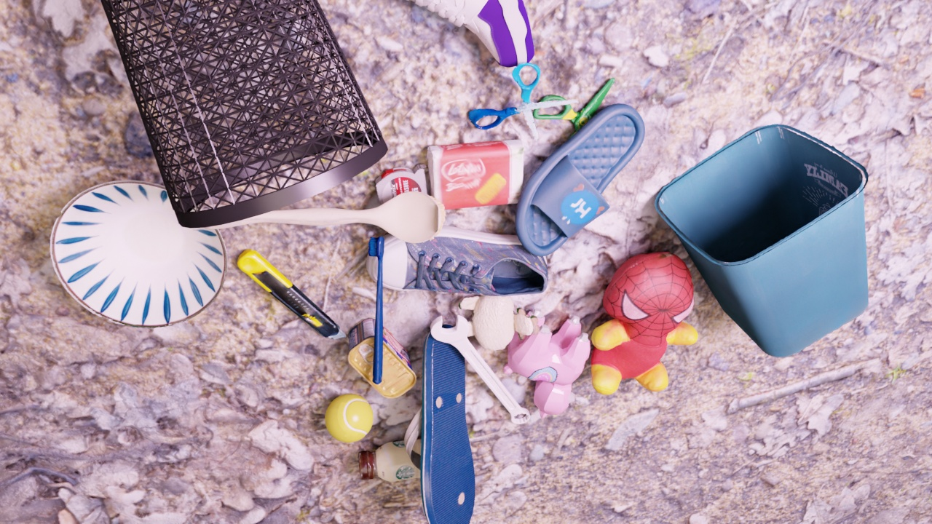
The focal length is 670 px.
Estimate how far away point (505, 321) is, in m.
0.867
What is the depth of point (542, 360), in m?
0.905
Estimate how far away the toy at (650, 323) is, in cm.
91.3
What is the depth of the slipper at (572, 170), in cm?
80.7
